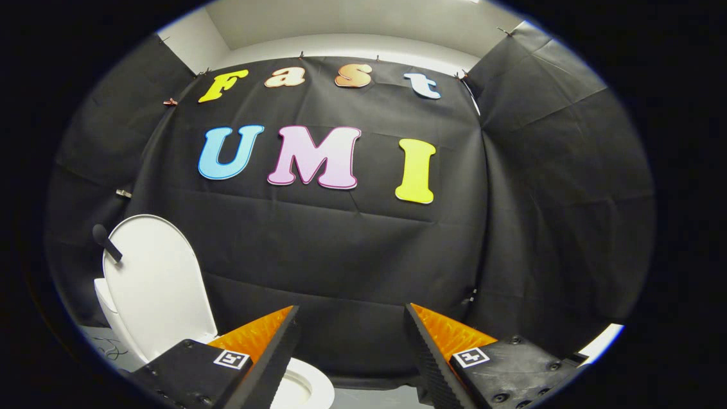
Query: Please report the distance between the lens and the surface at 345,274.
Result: Depth: 70 cm.
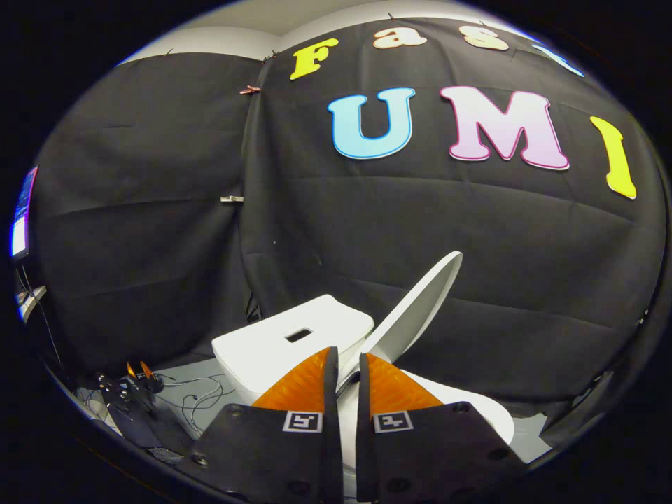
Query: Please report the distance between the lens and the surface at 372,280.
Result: Depth: 78 cm.
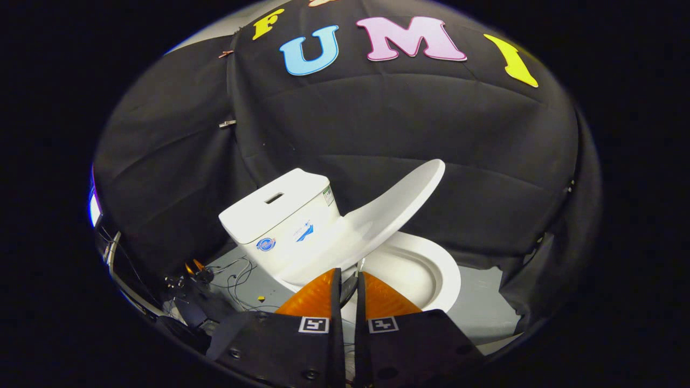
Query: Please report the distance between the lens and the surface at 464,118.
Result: Depth: 43 cm.
